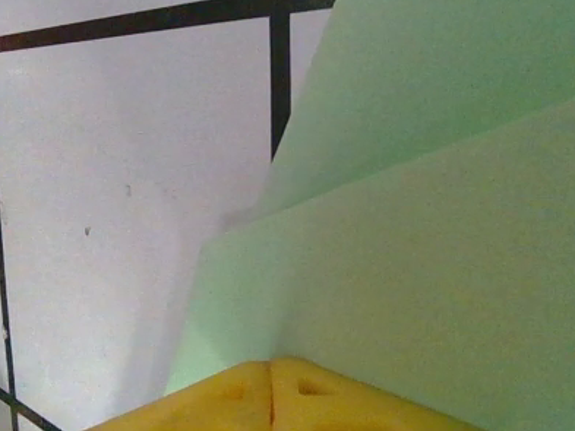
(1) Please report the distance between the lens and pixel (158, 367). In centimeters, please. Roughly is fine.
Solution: 12
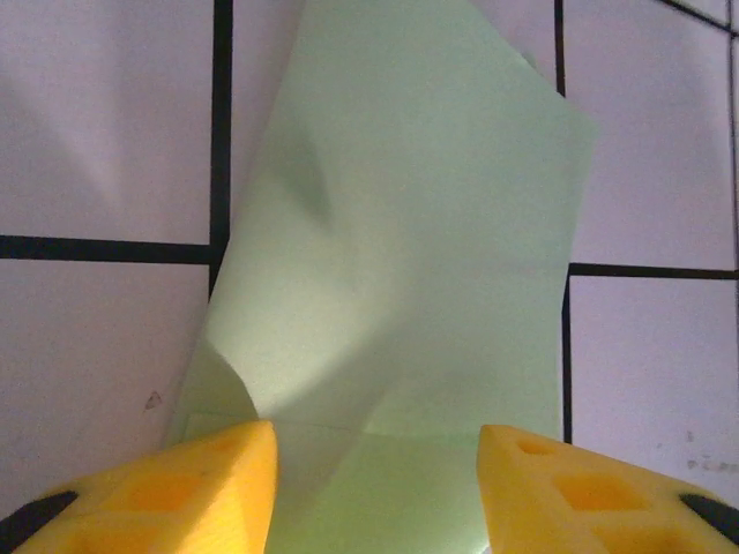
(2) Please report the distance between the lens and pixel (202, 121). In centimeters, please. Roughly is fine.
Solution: 9
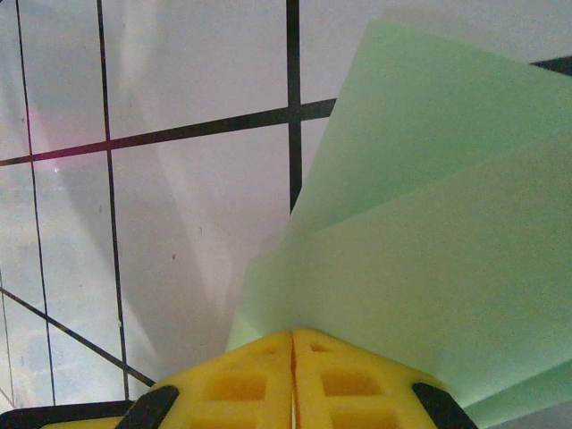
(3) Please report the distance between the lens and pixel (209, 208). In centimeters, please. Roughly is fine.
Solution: 11
